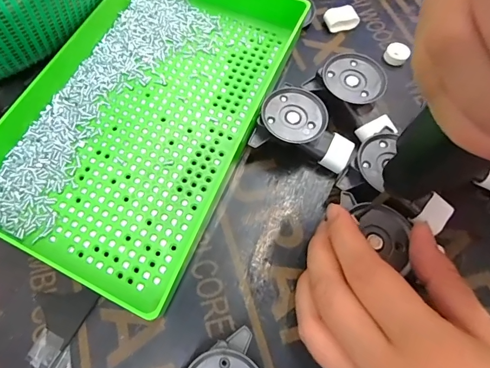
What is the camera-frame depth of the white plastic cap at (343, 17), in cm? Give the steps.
Opposite edges: (324, 22), (358, 15)
Physical size across the view ≈ 3.0 cm
Size in the image = sqrt((358 - 324)^2 + (22 - 15)^2) = 35 px
Focal length ≈ 360 px
Depth = focal length * physical size / size in the image = 360 * 3.0 / 35 = 30.9 cm
